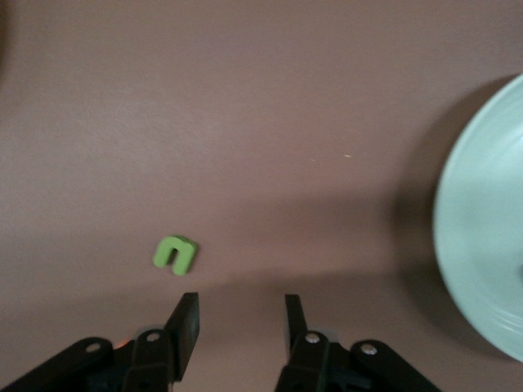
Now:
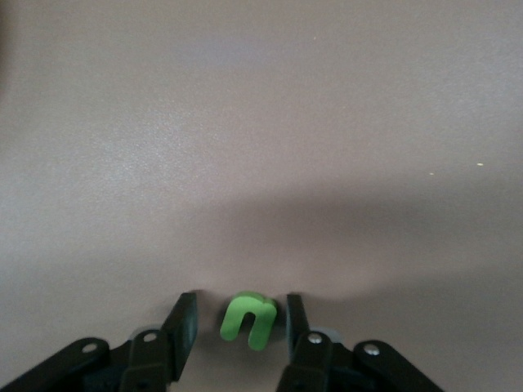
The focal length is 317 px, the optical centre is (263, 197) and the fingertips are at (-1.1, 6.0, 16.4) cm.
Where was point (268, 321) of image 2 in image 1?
[187, 255]
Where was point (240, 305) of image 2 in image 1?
[167, 242]
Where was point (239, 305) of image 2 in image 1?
[167, 243]
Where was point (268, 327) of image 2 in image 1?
[188, 258]
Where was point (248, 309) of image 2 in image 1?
[174, 245]
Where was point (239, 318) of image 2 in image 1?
[166, 252]
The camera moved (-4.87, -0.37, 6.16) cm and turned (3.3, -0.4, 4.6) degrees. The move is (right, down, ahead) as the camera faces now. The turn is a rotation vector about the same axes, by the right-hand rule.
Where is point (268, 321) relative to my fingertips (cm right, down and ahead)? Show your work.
Same point in image 1: (187, 255)
Lens distortion: small
Corrected for the turn = (187, 255) rotated by (-3.3, 0.4, -4.6) degrees = (194, 280)
Parallax in x = 194 − 268 = -74 px
Pixels from centre = 194 − 263 = -69 px
Depth = (focal length × move right − pixels from centre × move ahead) / parallax = (317 × (-4.87) − (-69) × 6.16) / (-74) = (-1543.79 − (-425.04)) / (-74) = -1118.75 / (-74) = 15.1 cm
Right of the camera = (x − centre x) × depth / focal length = (268 − 263) × 15.1 / 317 = 0.2 cm
Down from the camera = (y − centre y) × depth / focal length = (321 − 197) × 15.1 / 317 = 5.9 cm
From the fingertips = (right, down, depth) − fingertips = (0.2, 5.9, 15.1) − (-1.1, 6.0, 16.4) = (1.3, -0.1, -1.3) cm
Between the fingers? yes
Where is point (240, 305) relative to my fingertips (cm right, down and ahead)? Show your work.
Same point in image 1: (167, 242)
Lens distortion: small
Corrected for the turn = (167, 242) rotated by (-3.3, 0.4, -4.6) degrees = (173, 268)
Parallax in x = 173 − 240 = -67 px
Pixels from centre = 173 − 263 = -90 px
Depth = (focal length × move right − pixels from centre × move ahead) / parallax = (317 × (-4.87) − (-90) × 6.16) / (-67) = (-1543.79 − (-554.4)) / (-67) = -989.39 / (-67) = 14.8 cm
Right of the camera = (x − centre x) × depth / focal length = (240 − 263) × 14.8 / 317 = -1.1 cm
Down from the camera = (y − centre y) × depth / focal length = (305 − 197) × 14.8 / 317 = 5.0 cm
From the fingertips = (right, down, depth) − fingertips = (-1.1, 5.0, 14.8) − (-1.1, 6.0, 16.4) = (0.0, -1.0, -1.6) cm
Between the fingers? maybe
